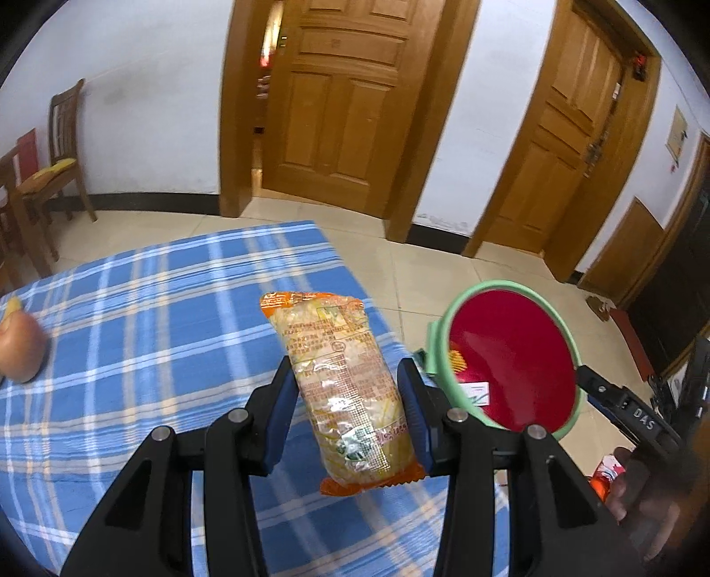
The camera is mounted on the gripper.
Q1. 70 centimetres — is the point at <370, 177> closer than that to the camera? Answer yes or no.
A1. No.

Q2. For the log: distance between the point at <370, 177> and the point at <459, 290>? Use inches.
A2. About 30.0 inches.

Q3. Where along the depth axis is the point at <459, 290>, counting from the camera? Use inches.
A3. About 49.4 inches.

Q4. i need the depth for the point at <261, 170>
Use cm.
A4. About 155.4 centimetres.

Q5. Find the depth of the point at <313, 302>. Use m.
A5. About 0.132 metres.

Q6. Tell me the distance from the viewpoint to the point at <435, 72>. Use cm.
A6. About 84.5 centimetres.

